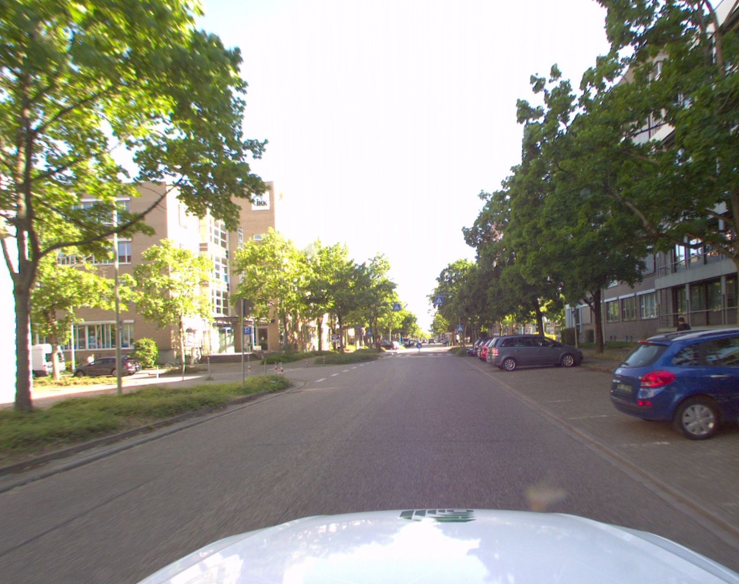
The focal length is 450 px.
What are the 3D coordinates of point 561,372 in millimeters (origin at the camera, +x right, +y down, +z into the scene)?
(7735, 3160, 16975)

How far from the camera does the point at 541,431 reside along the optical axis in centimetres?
704

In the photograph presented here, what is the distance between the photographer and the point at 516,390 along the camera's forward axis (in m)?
12.5

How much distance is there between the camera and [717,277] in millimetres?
26218

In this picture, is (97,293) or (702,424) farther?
(97,293)

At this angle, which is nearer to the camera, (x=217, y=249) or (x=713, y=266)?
(x=713, y=266)

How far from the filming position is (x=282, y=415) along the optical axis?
10501mm

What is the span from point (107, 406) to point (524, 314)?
118 feet

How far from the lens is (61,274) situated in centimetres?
2438

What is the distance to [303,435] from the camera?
7.69 meters

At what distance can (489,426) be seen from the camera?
7567 millimetres

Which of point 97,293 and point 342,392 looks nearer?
point 342,392

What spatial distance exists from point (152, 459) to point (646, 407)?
7.18 meters

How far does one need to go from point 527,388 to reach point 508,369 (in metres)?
6.83

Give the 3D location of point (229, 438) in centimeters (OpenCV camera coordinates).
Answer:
(-241, 257, 814)

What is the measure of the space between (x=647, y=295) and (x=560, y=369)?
2348 centimetres

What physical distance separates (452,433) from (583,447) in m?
2.07

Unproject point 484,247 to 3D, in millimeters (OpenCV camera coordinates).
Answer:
(9171, -3406, 34726)

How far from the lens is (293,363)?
128 feet

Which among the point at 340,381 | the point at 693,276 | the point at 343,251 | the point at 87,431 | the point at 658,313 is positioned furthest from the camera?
the point at 343,251

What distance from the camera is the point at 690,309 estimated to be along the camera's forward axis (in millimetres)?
27644

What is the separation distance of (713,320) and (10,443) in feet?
112

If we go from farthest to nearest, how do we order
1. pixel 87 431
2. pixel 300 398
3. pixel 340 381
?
pixel 340 381 > pixel 300 398 > pixel 87 431
